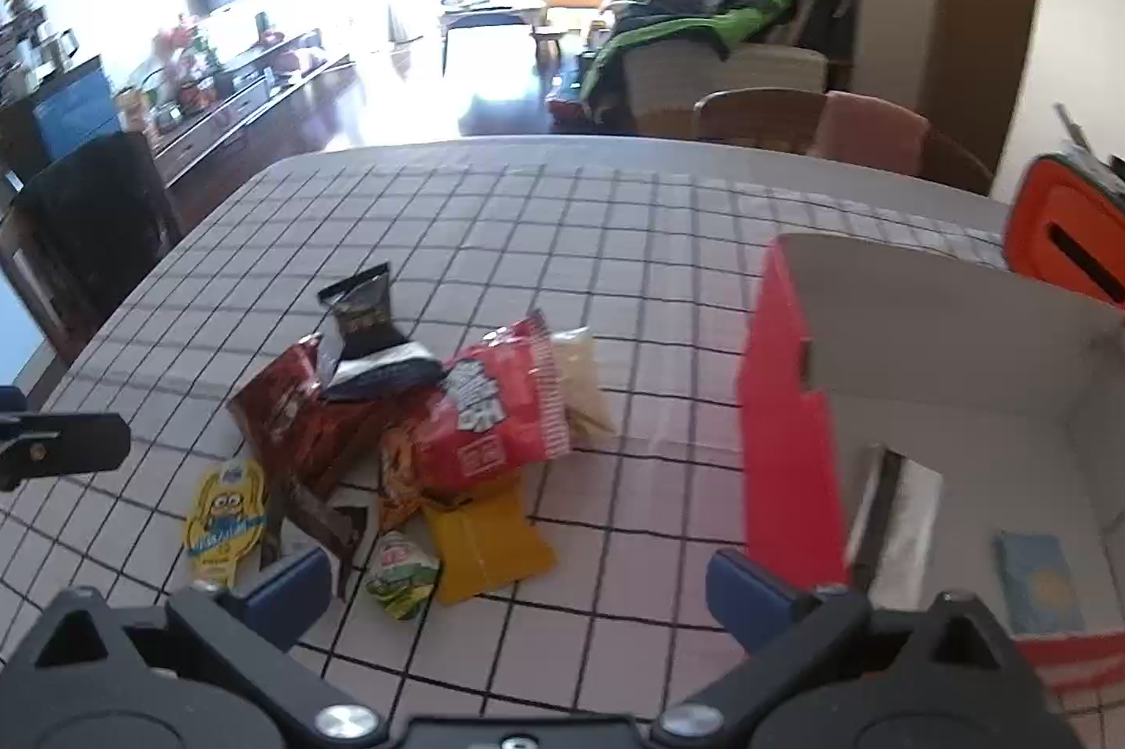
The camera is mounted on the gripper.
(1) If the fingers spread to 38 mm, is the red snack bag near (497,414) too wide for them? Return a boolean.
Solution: True
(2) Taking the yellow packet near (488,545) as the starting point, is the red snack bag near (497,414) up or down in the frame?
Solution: up
